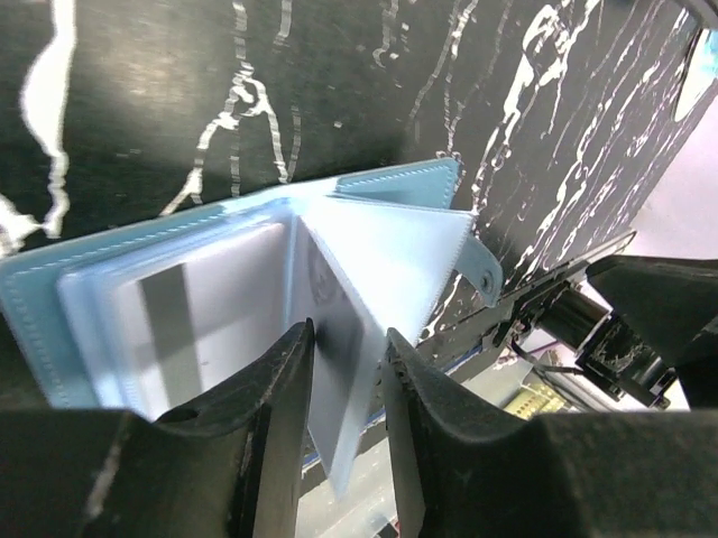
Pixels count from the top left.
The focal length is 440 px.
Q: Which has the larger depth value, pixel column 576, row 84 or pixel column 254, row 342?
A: pixel column 576, row 84
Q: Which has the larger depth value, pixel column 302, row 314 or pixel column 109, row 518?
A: pixel column 302, row 314
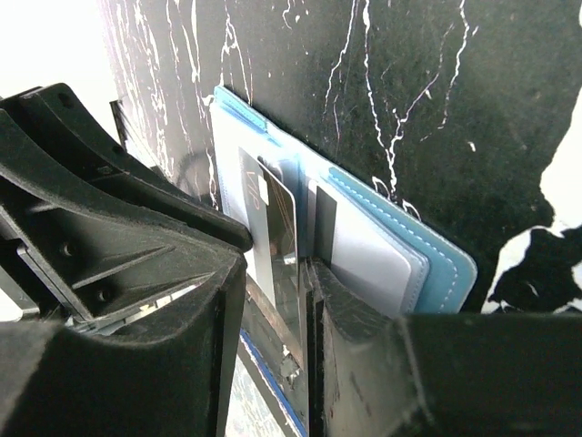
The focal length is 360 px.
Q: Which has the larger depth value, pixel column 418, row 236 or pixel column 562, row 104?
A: pixel column 418, row 236
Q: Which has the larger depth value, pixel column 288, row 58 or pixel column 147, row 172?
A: pixel column 147, row 172
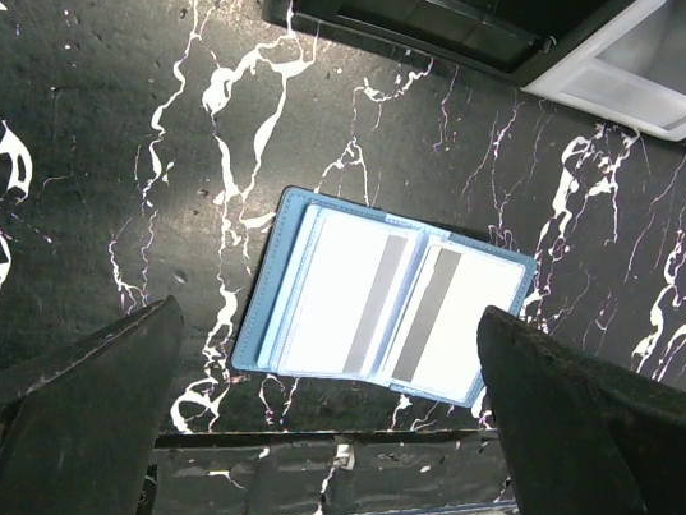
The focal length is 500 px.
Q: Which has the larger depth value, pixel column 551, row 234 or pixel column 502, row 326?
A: pixel column 551, row 234
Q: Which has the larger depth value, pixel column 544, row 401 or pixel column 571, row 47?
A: pixel column 571, row 47
